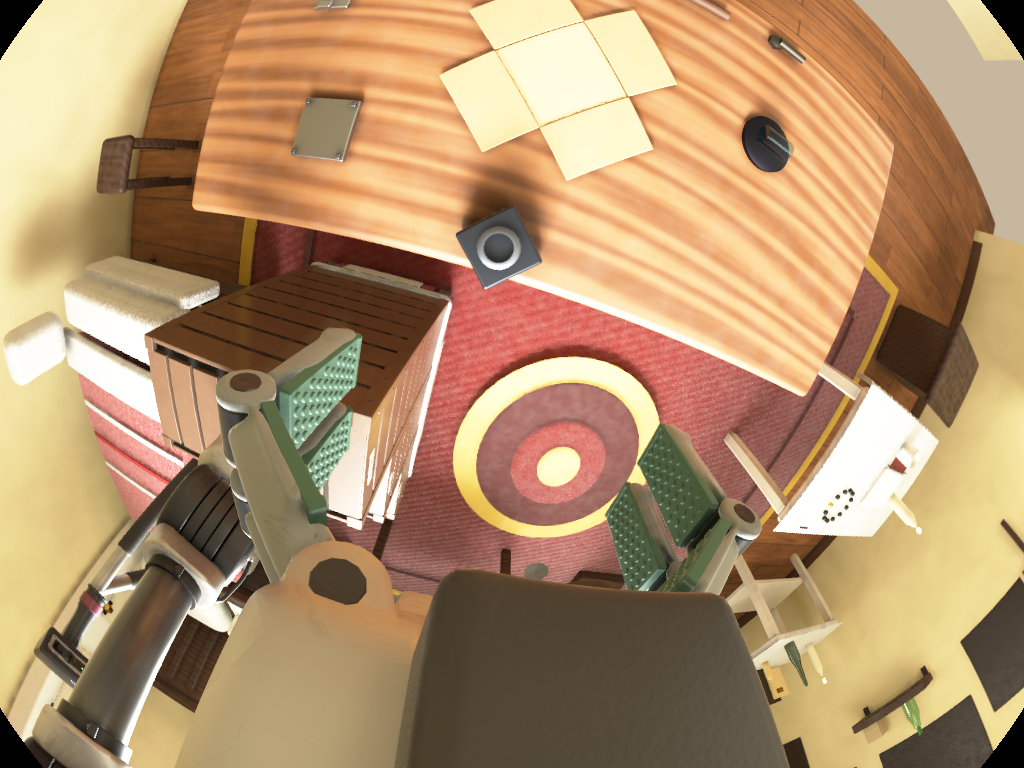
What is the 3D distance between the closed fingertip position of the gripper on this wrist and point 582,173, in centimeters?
40.8

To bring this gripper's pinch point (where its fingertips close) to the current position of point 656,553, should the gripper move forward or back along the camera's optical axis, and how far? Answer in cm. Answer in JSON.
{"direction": "back", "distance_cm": 2.6}

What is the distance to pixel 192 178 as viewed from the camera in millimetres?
993

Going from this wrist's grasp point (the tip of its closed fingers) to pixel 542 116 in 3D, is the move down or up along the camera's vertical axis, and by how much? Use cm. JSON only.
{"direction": "up", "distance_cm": 35.8}

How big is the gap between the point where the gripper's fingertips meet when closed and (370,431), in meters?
0.43

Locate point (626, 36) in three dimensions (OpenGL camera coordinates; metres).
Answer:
(0.152, 0.462, -0.311)

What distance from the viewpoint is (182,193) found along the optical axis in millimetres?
1015

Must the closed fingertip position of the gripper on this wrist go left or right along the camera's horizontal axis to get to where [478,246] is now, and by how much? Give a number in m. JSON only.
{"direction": "left", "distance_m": 0.034}

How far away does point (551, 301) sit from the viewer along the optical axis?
127.2 cm

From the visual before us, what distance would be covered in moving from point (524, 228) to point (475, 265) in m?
0.07

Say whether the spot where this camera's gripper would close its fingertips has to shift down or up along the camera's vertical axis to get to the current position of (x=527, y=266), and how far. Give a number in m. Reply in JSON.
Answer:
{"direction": "up", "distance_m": 0.161}

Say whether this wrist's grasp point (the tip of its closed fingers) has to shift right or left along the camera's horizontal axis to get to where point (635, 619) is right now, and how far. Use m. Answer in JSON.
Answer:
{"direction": "right", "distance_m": 0.016}

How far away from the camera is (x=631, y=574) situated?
11.5 centimetres

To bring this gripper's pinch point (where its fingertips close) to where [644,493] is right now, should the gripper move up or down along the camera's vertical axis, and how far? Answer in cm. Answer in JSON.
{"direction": "down", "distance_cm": 2.4}

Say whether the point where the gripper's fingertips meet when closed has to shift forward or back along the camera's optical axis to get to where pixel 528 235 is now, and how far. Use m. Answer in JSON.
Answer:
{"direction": "forward", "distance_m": 0.272}

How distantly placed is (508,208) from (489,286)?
0.322ft

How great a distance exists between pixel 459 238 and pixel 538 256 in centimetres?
9.7

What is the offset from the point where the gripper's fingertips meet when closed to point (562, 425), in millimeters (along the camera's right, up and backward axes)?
(206, -145, -1305)

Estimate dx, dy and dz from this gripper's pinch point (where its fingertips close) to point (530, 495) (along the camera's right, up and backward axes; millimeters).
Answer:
(89, -487, -1473)

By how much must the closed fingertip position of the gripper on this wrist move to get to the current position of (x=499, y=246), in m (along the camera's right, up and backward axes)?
(-0.010, 0.183, -0.278)
